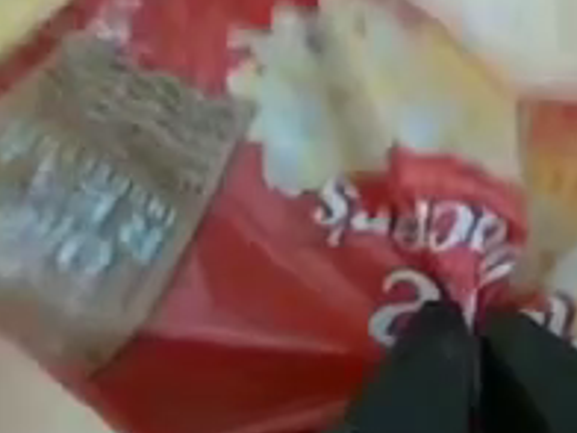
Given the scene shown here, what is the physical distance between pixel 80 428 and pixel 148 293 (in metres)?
0.061

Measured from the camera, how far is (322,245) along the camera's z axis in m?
0.127

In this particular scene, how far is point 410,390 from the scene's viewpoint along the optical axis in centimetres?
8.1

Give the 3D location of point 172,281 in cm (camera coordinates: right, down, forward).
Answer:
(-1.5, 0.8, 12.8)

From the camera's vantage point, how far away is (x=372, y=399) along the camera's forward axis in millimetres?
80

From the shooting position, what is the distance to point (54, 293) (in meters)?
0.129

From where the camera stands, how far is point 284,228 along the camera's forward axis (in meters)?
0.129

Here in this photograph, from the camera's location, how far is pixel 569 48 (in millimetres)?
191

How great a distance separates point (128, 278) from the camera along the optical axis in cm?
12.8

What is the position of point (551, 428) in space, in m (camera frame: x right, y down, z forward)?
(0.021, 0.017, 0.074)

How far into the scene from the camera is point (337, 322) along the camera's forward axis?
0.121m

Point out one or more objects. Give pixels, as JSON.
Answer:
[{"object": "red cracker packet", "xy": [398, 189]}]
